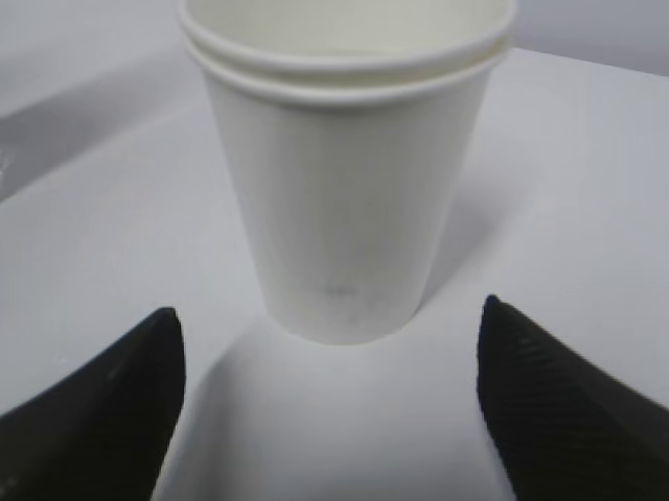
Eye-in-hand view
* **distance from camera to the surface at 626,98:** 10.9 in
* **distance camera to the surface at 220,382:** 5.6 in
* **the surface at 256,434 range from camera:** 5.2 in
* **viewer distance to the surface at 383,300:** 5.4 in
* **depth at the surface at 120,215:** 8.0 in
